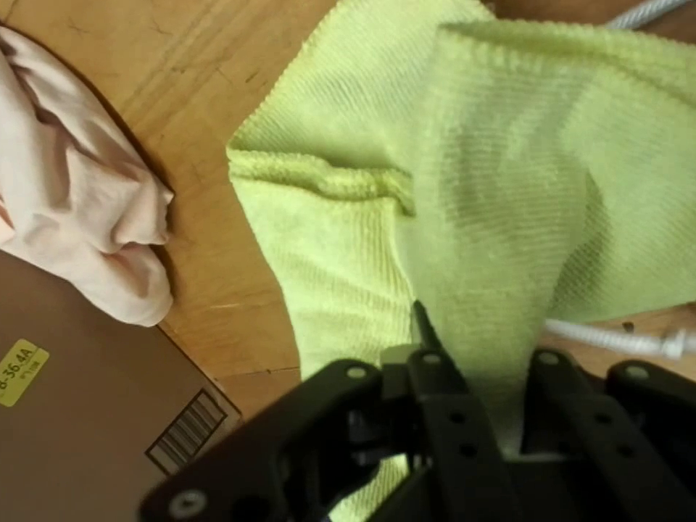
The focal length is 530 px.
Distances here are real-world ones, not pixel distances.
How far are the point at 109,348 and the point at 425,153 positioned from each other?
412 millimetres

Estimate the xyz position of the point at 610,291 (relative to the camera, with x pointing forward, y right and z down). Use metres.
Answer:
(0.149, 0.075, 0.009)

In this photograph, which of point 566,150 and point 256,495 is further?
point 566,150

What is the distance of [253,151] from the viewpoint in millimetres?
201

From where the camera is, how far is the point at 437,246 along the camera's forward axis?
0.136 meters

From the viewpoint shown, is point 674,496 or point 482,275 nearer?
point 674,496

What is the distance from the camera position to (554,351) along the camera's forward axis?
0.130 meters

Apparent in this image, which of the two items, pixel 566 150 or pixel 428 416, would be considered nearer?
pixel 428 416

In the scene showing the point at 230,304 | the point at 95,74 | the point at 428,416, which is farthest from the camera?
the point at 230,304

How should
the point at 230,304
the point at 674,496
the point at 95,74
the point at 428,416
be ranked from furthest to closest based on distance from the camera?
the point at 230,304, the point at 95,74, the point at 428,416, the point at 674,496

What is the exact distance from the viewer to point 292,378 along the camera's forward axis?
0.440 m

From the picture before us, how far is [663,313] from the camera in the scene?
23.4 cm

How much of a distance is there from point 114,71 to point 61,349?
0.240 metres

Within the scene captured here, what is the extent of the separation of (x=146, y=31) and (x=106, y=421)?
1.036 ft

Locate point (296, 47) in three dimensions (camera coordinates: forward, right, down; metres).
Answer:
(0.249, -0.024, -0.099)

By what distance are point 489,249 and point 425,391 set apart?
0.043m

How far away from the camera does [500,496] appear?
0.246 feet

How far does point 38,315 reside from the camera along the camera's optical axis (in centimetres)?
43.8

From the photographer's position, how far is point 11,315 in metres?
0.427

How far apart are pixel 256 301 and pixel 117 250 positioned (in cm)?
10.3

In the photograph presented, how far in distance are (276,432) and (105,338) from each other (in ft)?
1.367

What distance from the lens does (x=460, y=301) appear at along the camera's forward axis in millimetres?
133

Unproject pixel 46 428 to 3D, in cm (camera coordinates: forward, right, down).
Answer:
(41.9, -23.4, 13.0)
